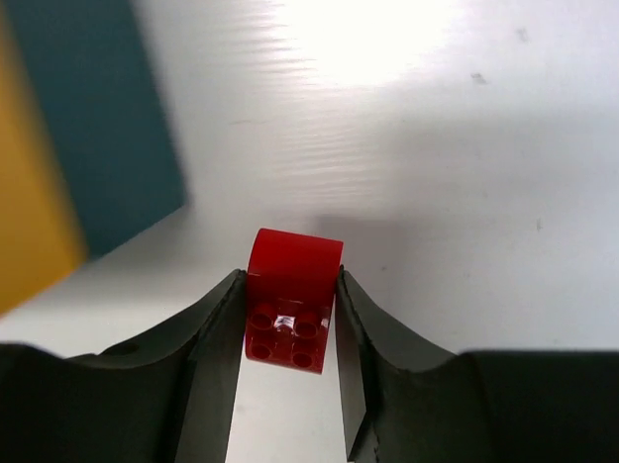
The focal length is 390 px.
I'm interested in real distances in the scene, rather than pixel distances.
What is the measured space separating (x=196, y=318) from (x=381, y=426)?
5.2 cm

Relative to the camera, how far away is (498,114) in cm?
16.4

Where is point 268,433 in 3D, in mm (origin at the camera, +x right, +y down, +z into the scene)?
(-27, 135, 256)

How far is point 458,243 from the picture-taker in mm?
187

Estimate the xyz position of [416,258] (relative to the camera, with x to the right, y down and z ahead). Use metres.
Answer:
(0.053, 0.014, 0.193)

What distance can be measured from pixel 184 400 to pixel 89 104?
121 millimetres

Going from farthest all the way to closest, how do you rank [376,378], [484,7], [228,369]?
[484,7], [228,369], [376,378]

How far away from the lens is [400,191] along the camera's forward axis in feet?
0.599

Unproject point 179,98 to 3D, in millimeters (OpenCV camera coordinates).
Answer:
(-62, -64, 185)

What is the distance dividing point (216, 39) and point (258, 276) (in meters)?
0.111

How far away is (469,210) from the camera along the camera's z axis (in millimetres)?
180

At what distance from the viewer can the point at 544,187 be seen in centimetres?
17.1

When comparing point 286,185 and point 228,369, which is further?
point 286,185

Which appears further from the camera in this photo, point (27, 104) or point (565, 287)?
point (565, 287)

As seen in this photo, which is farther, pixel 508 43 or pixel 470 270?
pixel 470 270

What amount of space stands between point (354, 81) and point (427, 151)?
0.045m

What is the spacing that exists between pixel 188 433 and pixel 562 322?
0.628 feet

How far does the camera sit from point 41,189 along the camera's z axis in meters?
0.118

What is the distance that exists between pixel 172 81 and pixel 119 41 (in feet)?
0.091

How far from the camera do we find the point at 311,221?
0.643ft

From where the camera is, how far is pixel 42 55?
0.123 metres

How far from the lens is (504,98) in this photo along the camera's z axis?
16.1 cm

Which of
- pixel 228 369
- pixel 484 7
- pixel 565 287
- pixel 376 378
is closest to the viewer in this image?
pixel 376 378
